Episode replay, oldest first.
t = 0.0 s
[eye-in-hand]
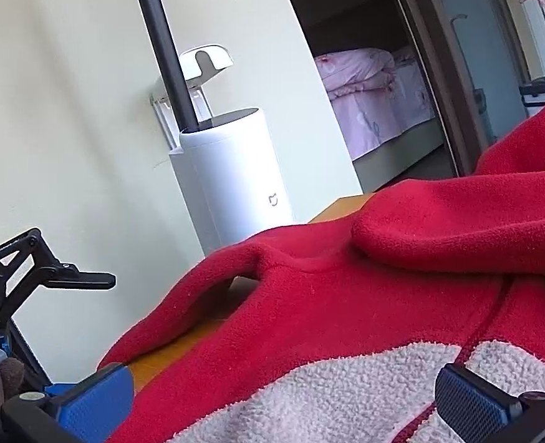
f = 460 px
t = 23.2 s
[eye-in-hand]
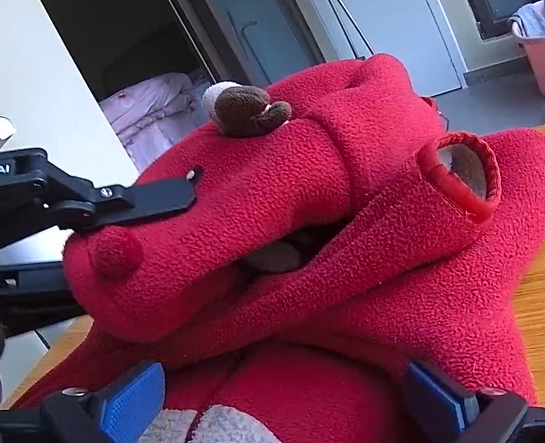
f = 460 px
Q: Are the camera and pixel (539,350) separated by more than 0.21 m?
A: no
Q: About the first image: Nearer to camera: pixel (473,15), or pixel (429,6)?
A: pixel (429,6)
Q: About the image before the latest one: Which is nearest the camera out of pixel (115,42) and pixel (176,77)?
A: pixel (176,77)
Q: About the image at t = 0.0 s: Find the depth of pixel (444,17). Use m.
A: 1.51 m
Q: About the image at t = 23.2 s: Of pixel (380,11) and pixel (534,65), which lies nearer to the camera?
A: pixel (534,65)
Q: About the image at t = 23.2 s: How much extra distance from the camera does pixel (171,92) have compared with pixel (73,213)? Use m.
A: 1.95 m
